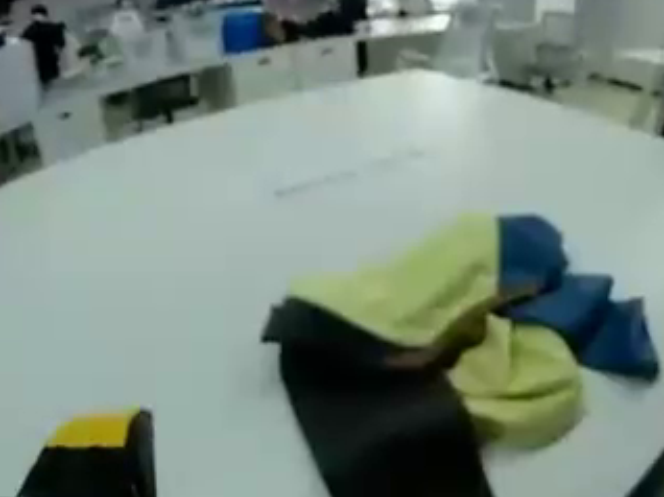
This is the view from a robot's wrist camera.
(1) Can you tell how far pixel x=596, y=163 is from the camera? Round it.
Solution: Roughly 64 cm
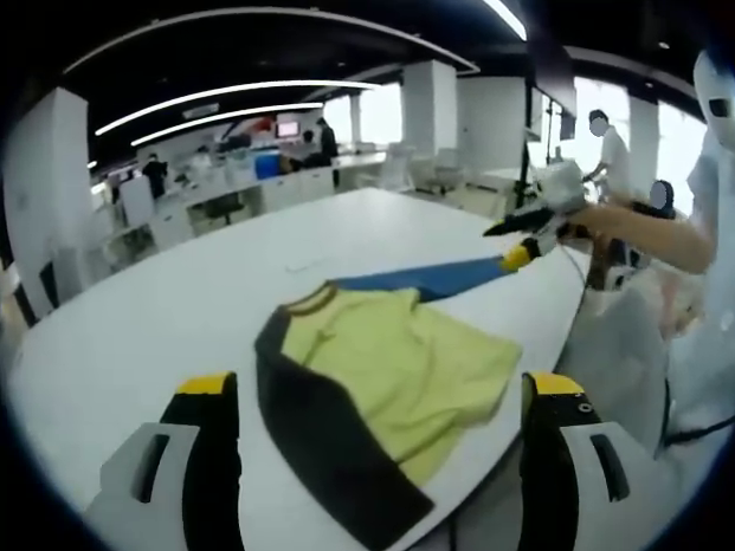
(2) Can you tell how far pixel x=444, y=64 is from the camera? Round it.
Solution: Roughly 320 cm
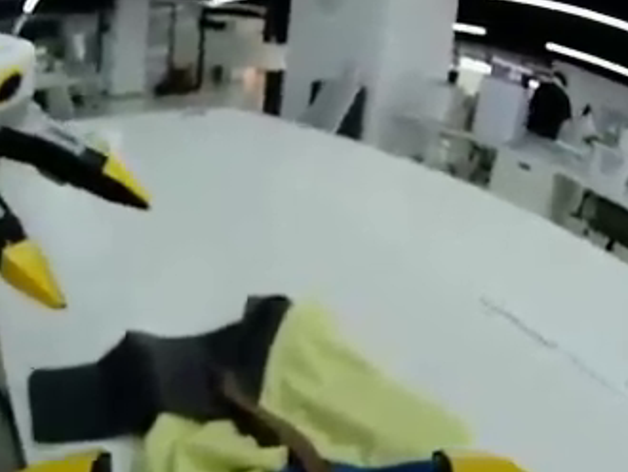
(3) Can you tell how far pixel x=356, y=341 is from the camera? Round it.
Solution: Roughly 43 cm
